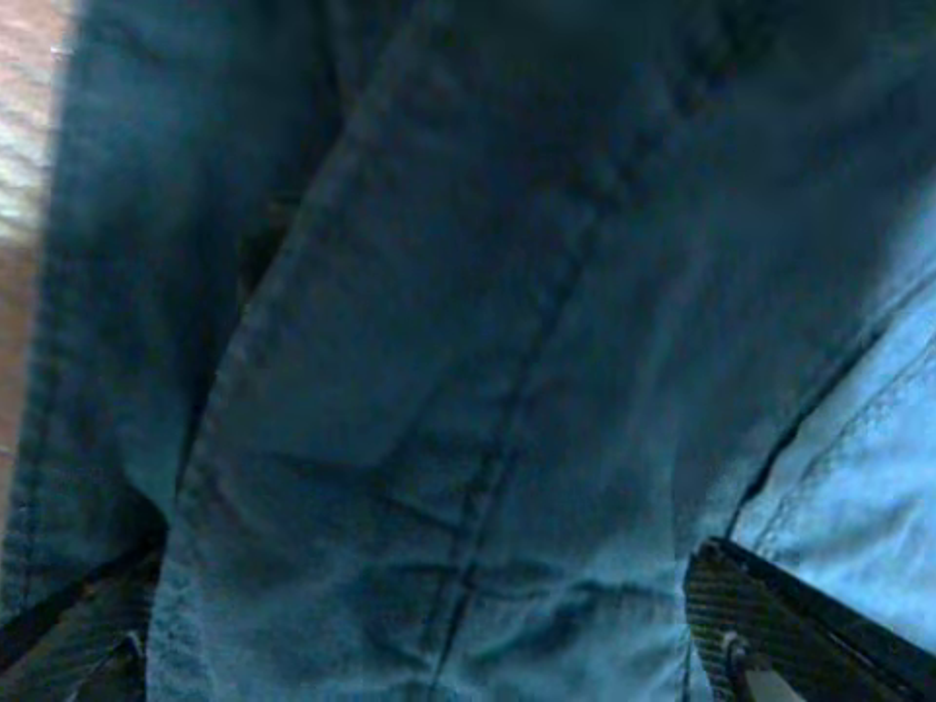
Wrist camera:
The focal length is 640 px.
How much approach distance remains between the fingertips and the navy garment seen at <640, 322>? 2.7 cm
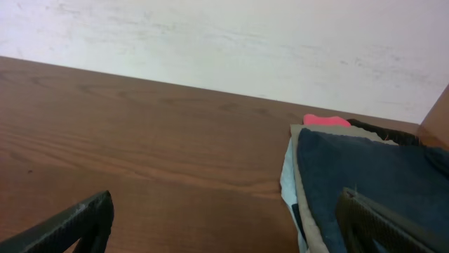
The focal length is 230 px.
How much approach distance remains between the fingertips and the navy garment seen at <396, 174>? 22.2 cm
